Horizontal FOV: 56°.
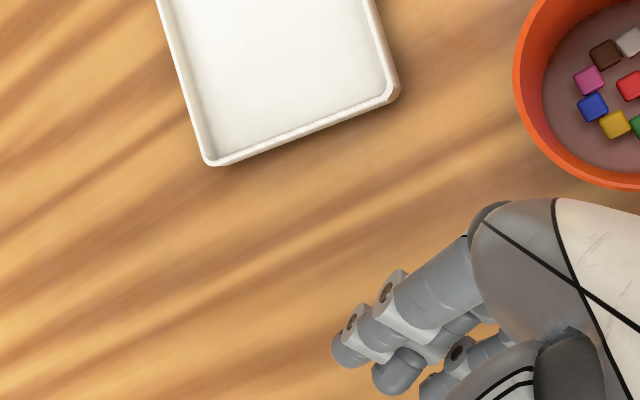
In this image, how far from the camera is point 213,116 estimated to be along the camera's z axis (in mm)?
448

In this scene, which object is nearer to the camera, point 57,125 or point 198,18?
point 198,18

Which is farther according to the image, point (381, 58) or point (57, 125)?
point (57, 125)

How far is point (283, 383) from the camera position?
0.448 m

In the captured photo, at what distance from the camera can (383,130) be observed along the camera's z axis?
1.309 feet

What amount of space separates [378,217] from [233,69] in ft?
0.493

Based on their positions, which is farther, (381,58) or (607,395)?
(381,58)

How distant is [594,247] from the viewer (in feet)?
0.302

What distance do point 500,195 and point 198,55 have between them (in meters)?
0.239

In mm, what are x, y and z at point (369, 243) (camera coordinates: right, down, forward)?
(33, 29, 410)

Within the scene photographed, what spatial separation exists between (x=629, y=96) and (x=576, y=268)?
10.72 inches

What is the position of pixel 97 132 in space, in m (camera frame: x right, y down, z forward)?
(-0.184, -0.056, 0.502)

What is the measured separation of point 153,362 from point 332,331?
0.547 ft

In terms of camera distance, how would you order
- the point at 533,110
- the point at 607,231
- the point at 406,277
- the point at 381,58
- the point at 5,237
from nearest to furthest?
the point at 607,231 → the point at 406,277 → the point at 533,110 → the point at 381,58 → the point at 5,237

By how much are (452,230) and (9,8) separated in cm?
42.8

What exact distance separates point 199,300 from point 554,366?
414 millimetres

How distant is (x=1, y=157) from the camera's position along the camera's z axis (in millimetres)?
552

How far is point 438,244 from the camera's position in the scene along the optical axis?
0.390 metres

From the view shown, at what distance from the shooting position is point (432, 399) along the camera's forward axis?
0.703 feet

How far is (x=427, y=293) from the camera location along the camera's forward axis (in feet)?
0.521

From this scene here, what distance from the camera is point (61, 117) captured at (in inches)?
20.36

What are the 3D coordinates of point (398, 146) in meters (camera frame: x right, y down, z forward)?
(0.051, -0.035, 0.396)

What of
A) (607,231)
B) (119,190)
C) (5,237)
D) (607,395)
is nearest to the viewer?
(607,395)
